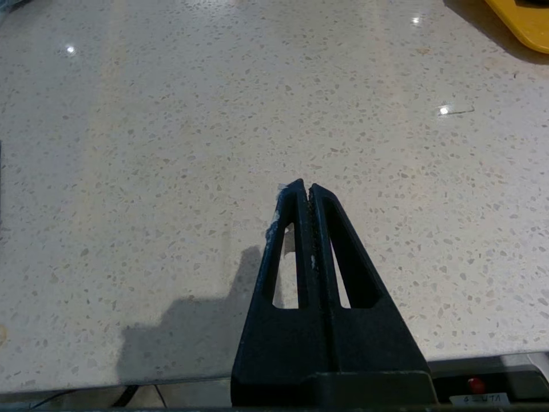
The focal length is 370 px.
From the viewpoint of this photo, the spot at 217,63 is 28 cm away.
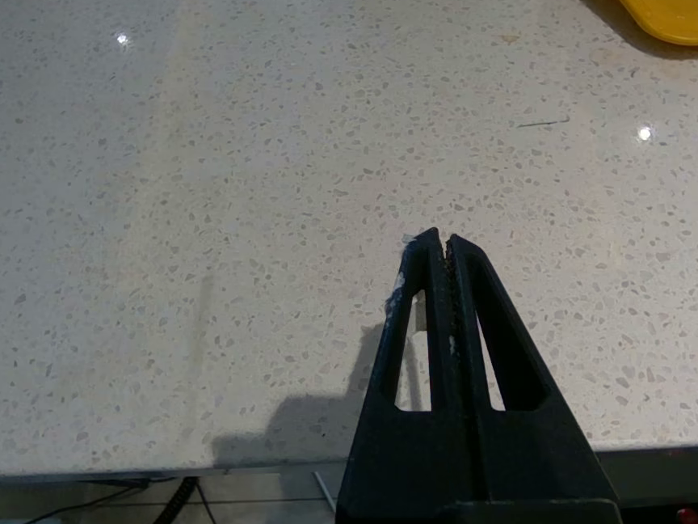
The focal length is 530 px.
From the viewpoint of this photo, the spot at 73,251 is 25 cm away.
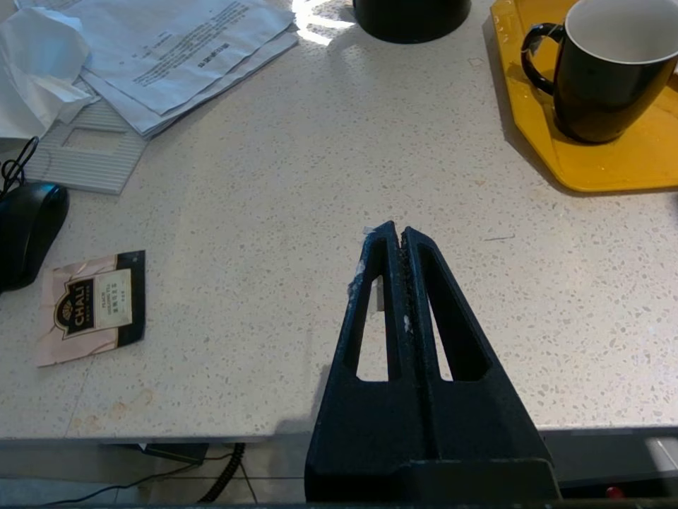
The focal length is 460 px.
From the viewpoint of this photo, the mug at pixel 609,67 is 33 cm away.
